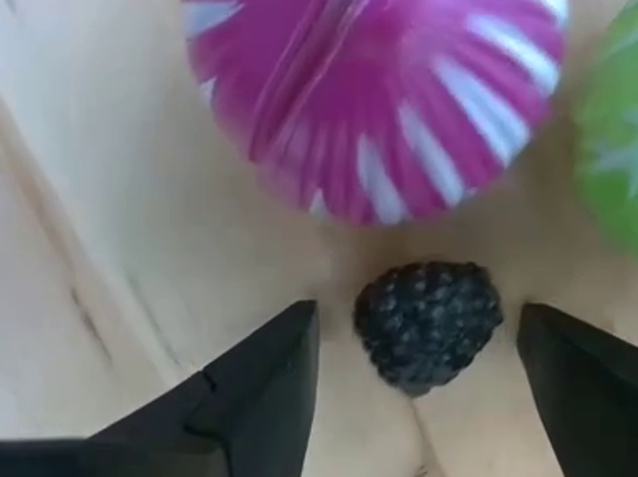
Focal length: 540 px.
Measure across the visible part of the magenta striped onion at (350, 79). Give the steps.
Actual size ≈ 4.7 cm
Edge pixels: (198, 79), (557, 79)
Size in the image = 557 − 198 = 359 px
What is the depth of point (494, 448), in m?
0.11
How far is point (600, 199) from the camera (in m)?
0.08
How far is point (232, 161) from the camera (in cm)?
10.1
